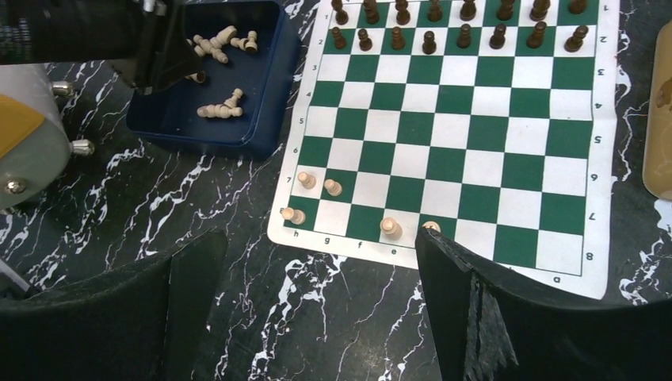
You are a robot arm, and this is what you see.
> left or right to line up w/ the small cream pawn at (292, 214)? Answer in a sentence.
From the hand's current position, the small cream pawn at (292, 214) is to the left.
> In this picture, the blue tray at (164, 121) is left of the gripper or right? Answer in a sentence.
To reach the blue tray at (164, 121), the hand has to go left.
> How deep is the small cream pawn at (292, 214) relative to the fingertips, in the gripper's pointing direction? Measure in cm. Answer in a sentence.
Only counting the approach direction, the small cream pawn at (292, 214) is forward of the fingertip plane by 13.4 centimeters.
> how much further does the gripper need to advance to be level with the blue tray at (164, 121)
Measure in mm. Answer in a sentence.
For the fingertips to be even with the blue tray at (164, 121), the arm must advance 304 millimeters.
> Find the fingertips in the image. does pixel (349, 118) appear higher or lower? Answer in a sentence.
Pixel (349, 118) is higher in the image.
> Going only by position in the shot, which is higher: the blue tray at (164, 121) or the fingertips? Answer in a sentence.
The blue tray at (164, 121) is higher in the shot.
